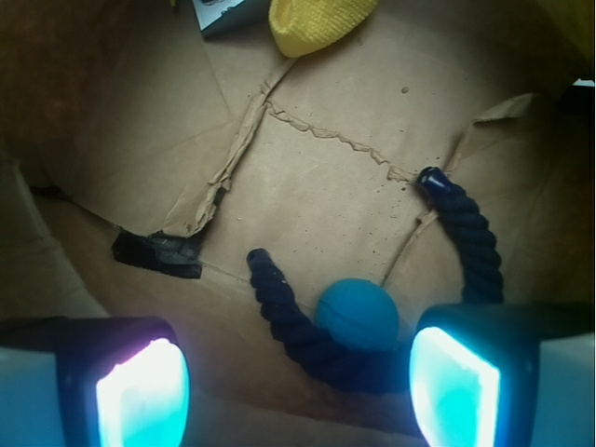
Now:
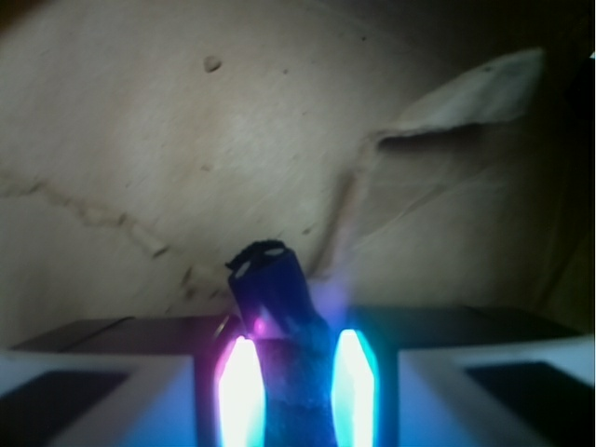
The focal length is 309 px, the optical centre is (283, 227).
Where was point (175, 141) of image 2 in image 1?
[386, 120]
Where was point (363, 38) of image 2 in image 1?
[466, 79]
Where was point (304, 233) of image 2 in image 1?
[437, 159]
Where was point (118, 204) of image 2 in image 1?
[365, 144]
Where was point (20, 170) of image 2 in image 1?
[328, 129]
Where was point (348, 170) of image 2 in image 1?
[457, 135]
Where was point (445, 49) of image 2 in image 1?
[502, 84]
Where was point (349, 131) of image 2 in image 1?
[458, 119]
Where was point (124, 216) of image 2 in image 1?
[367, 149]
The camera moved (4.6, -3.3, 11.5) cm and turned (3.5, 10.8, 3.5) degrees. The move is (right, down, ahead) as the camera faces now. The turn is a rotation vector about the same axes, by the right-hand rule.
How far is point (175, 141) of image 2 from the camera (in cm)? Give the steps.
Match in image 1: (386, 120)
Lens distortion: small
With the camera's turn undone = (386, 120) rotated by (-3.5, -10.8, -3.5) degrees = (317, 141)
Parallax in x = 317 − 175 = 142 px
Pixels from centre = 317 − 283 = 34 px
Depth = (focal length × move right − pixels from centre × move ahead) / parallax = (309 × 4.6 − 34 × 11.5) / 142 = (1421.4 − 391) / 142 = 1030.4 / 142 = 7.3 cm
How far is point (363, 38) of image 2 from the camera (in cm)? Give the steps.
Match in image 1: (466, 79)
Lens distortion: too large to triangulate
Depth ≈ 7.1 cm
